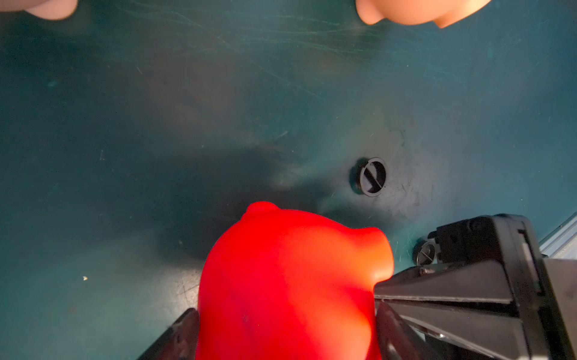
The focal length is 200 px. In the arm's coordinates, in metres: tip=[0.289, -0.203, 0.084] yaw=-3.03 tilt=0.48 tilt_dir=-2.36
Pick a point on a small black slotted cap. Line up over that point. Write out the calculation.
Small black slotted cap: at (371, 176)
Spot straight below the gripper: (286, 299)
Error right in the image ≈ 0.117 m
Error up in the image ≈ 0.039 m
Image right, in the arm's axes = (cos(yaw), sin(yaw)) = (cos(-3.03), sin(-3.03)) = (-0.994, -0.111)
Image up, in the arm's axes = (-sin(yaw), cos(yaw)) = (0.111, -0.994)
Move = error right · image right + error up · image up = 0.117 · (-0.994, -0.111) + 0.039 · (0.111, -0.994) = (-0.112, -0.052) m
New position = tip + move = (0.289, -0.203) + (-0.112, -0.052) = (0.177, -0.255) m
Distance to move = √((-0.112)² + (-0.052)²) = 0.123 m
Lined up before moving (within 0.02 m)? 0.123 ≥ 0.02, so no
